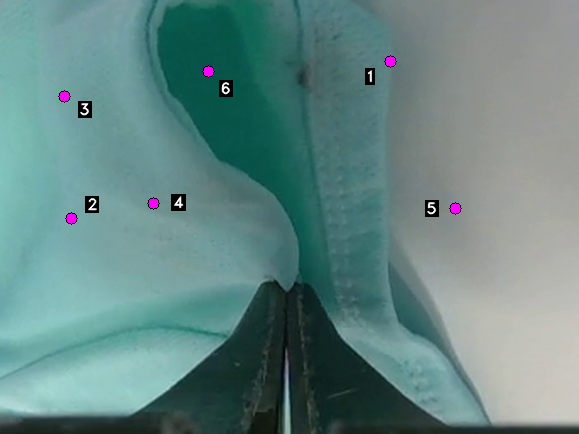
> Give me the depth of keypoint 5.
15.3 centimeters
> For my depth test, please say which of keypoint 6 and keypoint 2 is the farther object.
keypoint 2
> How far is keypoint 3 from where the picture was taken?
16.1 centimeters
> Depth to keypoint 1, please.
13.5 centimeters
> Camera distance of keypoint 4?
16.9 centimeters
